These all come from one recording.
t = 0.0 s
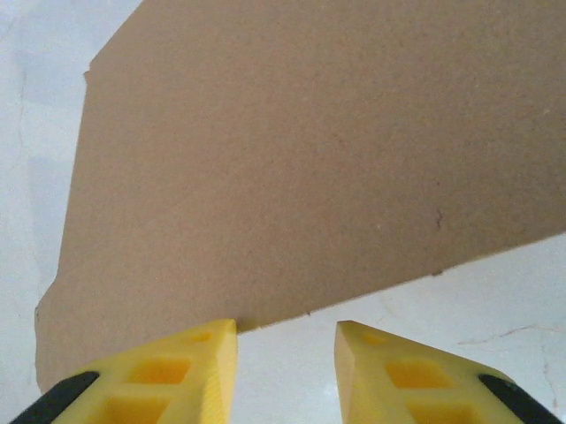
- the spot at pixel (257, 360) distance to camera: 9.5 inches
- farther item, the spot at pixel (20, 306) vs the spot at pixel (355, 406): the spot at pixel (20, 306)
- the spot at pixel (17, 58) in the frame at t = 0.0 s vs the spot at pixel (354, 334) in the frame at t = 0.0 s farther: the spot at pixel (17, 58) in the frame at t = 0.0 s
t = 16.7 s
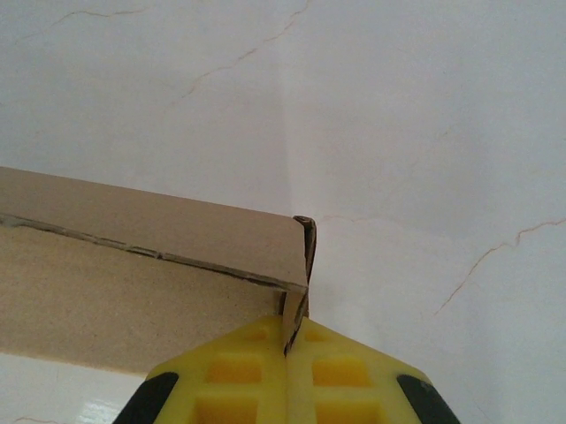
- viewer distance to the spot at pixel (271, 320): 3.5 inches
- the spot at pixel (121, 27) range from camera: 13.0 inches
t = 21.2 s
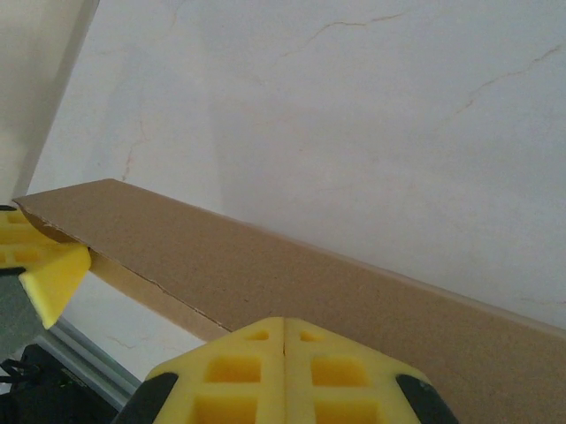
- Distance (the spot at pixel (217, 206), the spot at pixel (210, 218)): 7.4 inches
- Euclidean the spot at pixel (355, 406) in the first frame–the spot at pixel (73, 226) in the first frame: 6.8 inches
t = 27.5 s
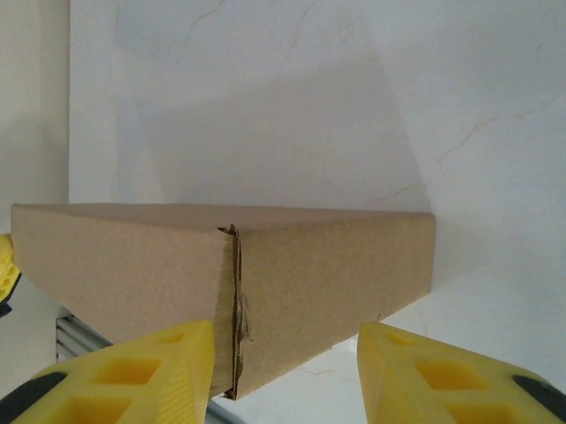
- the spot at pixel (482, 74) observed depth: 7.7 inches
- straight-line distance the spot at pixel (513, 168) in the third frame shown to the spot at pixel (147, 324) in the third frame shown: 14.5 inches
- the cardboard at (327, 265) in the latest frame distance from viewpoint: 5.2 inches
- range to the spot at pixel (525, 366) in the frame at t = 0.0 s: 6.4 inches
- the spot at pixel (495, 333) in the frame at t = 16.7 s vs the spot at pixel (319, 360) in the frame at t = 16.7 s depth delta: 6.5 inches
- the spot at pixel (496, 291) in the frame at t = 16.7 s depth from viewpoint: 9.5 inches
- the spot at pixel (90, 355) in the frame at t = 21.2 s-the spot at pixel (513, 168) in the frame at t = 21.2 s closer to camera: the spot at pixel (513, 168) in the frame at t = 21.2 s
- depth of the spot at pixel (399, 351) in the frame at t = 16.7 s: 9.4 inches
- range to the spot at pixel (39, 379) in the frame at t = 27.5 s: 2.4 inches
